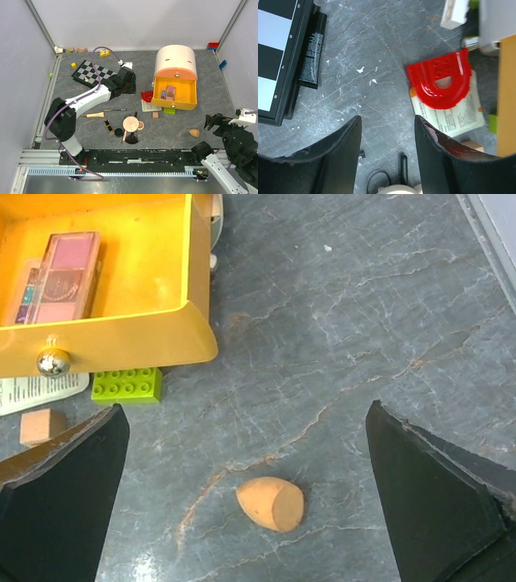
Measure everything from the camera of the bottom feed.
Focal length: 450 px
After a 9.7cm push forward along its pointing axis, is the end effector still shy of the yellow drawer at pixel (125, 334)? Yep.
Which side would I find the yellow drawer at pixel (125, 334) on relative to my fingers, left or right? That's left.
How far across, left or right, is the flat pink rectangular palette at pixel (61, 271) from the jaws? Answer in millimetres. 156mm to the left, approximately.
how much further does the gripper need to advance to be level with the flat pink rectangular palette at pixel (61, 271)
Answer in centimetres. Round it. The flat pink rectangular palette at pixel (61, 271): 21cm.
